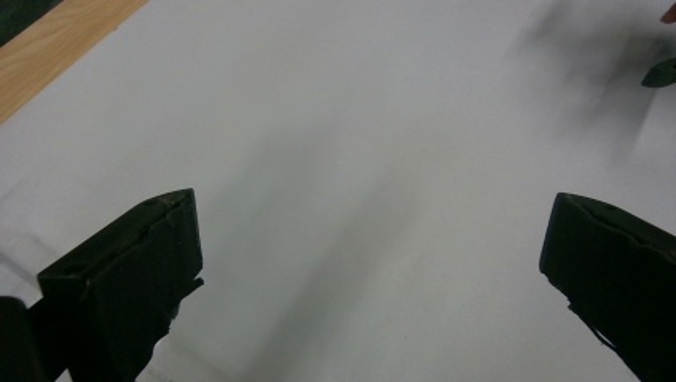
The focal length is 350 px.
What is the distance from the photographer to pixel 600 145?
0.939ft

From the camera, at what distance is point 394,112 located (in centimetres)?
29.1

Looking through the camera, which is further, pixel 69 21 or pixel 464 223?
pixel 69 21

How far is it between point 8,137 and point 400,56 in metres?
0.327

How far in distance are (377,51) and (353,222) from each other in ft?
0.533

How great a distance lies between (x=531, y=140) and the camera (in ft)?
0.936

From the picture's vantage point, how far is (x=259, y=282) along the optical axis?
0.236 m

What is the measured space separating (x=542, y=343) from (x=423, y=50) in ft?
0.833

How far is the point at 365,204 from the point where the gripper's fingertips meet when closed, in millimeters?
147

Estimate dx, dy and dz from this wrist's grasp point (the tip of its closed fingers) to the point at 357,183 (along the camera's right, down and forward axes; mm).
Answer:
(5, -13, 152)

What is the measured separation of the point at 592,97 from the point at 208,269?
34.9cm

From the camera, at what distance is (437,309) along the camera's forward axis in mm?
235

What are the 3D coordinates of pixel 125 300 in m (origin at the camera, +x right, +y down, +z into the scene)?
(-0.038, 0.019, 0.061)

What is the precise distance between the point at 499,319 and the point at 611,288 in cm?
18.6

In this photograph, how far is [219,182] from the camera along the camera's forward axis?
0.858 ft

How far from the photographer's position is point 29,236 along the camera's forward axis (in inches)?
9.52

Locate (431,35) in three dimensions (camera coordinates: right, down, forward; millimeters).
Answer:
(87, -146, 323)

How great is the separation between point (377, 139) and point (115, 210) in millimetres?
204

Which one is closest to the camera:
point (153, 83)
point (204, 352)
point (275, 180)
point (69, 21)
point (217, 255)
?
point (204, 352)

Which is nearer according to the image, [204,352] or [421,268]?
[204,352]

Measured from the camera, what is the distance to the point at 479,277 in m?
0.243

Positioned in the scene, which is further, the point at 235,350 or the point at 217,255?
the point at 217,255

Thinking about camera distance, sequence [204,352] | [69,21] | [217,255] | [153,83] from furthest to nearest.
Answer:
[69,21] > [153,83] > [217,255] > [204,352]

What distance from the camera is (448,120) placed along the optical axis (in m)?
0.290

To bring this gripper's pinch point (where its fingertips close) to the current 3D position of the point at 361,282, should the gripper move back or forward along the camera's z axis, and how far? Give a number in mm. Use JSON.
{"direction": "forward", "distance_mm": 125}

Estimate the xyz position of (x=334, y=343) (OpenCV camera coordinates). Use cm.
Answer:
(-0.3, 9.9, 22.4)

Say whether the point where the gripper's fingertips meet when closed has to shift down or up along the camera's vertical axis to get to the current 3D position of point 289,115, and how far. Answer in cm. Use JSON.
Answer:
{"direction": "up", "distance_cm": 7.0}
